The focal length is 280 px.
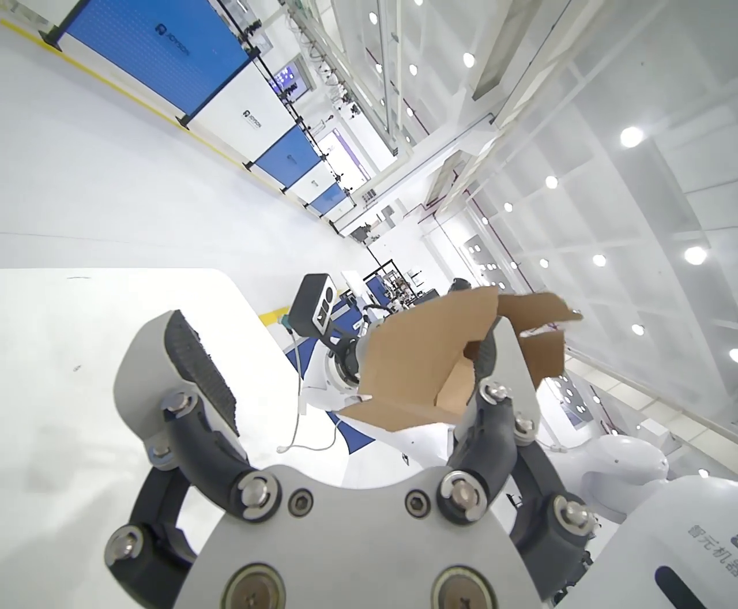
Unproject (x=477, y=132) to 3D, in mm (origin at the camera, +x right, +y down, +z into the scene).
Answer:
(2433, -3712, 5532)

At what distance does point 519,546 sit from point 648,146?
5.680 metres

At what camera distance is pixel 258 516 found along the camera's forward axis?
0.055m

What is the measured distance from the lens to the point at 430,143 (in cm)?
596.4

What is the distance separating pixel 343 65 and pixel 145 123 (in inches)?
224.30

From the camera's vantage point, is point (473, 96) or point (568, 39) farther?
point (473, 96)

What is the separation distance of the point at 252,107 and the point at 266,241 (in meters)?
1.826

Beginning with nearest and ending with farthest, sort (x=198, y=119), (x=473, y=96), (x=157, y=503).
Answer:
(x=157, y=503) → (x=198, y=119) → (x=473, y=96)

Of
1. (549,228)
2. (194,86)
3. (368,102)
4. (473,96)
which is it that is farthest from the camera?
(368,102)

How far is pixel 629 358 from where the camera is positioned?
18.689 ft

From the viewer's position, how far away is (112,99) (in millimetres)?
2028

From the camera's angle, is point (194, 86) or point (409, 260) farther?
point (409, 260)

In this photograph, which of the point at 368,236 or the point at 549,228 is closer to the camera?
the point at 549,228

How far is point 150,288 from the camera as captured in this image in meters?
0.480

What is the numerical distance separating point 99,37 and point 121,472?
326.6 cm

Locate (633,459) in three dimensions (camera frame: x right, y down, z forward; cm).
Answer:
(43.3, 23.2, 39.7)

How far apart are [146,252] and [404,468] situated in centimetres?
291.0

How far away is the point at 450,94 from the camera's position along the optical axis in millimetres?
5440

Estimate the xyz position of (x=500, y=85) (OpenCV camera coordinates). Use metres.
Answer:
(2.596, -4.160, 4.799)

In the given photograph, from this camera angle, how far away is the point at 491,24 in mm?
3756

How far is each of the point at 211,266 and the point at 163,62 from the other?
2112 millimetres

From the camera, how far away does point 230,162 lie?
12.235 feet

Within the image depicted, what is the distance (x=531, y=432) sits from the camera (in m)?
0.079
